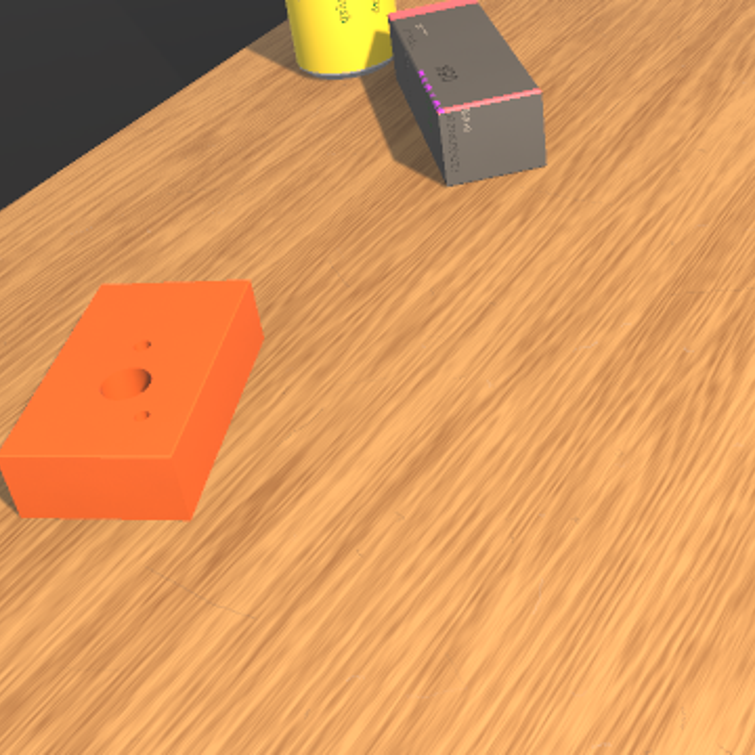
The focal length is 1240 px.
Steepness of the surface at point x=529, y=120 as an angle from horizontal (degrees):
90
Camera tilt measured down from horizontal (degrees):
36
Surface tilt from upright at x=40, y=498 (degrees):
0
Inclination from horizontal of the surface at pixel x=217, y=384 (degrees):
89
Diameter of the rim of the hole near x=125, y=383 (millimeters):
16
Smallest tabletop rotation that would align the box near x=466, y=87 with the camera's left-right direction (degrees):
80
